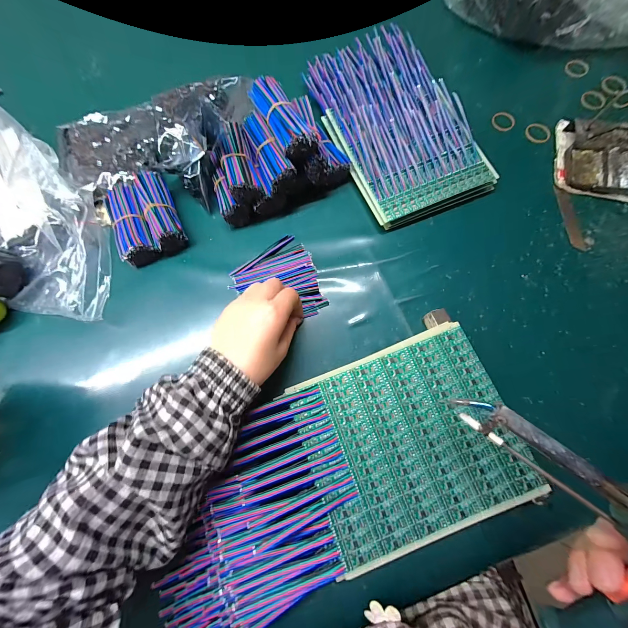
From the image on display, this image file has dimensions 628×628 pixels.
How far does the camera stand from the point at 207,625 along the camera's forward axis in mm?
240

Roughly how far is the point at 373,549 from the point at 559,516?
0.181 metres

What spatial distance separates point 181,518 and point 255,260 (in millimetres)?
267

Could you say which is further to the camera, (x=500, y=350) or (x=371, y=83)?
(x=371, y=83)

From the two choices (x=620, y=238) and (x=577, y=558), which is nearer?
(x=577, y=558)

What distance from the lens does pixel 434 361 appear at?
27.2cm

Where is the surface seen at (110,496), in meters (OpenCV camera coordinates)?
(-0.141, 0.126, 0.184)

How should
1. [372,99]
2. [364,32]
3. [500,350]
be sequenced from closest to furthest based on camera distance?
[500,350] < [372,99] < [364,32]

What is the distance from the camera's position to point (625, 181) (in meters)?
0.362

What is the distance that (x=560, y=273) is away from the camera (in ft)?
1.113

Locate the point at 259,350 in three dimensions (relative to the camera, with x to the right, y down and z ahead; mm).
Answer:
(-48, 32, 233)

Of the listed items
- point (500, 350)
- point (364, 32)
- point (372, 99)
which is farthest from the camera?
point (364, 32)

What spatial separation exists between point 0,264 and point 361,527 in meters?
0.487

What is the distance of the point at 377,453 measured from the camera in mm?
251

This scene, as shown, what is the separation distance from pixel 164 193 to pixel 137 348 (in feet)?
0.951

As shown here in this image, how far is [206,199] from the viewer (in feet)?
1.178

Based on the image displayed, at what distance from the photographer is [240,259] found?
35.3 cm

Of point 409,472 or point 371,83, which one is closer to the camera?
point 409,472

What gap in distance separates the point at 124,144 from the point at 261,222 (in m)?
0.235

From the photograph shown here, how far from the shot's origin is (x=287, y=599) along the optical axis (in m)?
0.226

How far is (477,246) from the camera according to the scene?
1.143 feet

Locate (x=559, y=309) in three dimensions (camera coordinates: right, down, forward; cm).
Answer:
(30.0, -0.5, 32.5)

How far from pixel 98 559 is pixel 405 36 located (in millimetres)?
666
